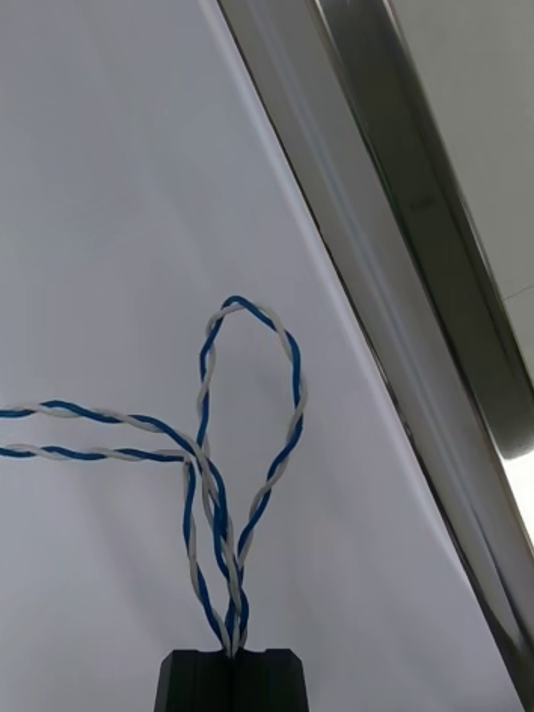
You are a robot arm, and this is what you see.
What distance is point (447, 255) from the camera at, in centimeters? 10.7 cm.
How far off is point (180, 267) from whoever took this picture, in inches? 5.2 in.
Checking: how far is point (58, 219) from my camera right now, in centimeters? 12.9 cm.
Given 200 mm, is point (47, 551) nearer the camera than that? Yes.
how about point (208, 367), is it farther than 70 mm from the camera Yes.
